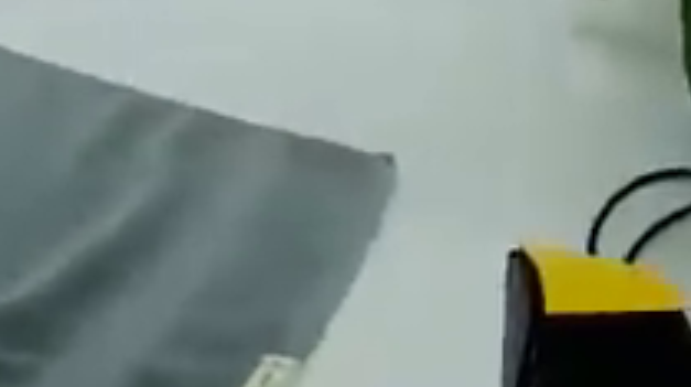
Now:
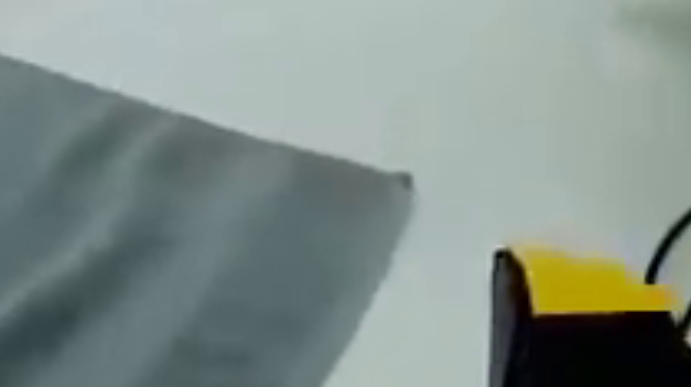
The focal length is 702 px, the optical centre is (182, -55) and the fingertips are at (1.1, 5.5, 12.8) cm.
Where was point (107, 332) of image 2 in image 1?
[146, 283]
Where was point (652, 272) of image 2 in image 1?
[593, 237]
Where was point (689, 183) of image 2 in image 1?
[626, 164]
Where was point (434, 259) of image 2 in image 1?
[420, 222]
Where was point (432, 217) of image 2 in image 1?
[412, 189]
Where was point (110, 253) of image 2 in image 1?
[146, 218]
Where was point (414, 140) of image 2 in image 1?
[394, 127]
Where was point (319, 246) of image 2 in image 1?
[317, 212]
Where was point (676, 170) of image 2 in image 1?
[615, 154]
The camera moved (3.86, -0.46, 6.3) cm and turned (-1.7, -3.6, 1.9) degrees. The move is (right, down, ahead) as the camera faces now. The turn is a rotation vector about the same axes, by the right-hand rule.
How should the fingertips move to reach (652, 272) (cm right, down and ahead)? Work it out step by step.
In image 1: (593, 237)
Lens distortion: too large to triangulate
Depth by eye ≈ 21.9 cm
Right of the camera ≈ 19.5 cm
Down from the camera ≈ 13.6 cm
From the fingertips = (right, down, depth) - fingertips = (19.5, 13.6, 21.9) - (1.1, 5.5, 12.8) = (18.4, 8.1, 9.1) cm
Would closing now pinch that exact spot? no
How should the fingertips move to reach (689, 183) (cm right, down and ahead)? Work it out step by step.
In image 1: (626, 164)
Lens distortion: too large to triangulate
Depth by eye ≈ 25.2 cm
Right of the camera ≈ 23.8 cm
Down from the camera ≈ 11.2 cm
From the fingertips = (right, down, depth) - fingertips = (23.8, 11.2, 25.2) - (1.1, 5.5, 12.8) = (22.7, 5.7, 12.4) cm
Would closing now pinch that exact spot? no
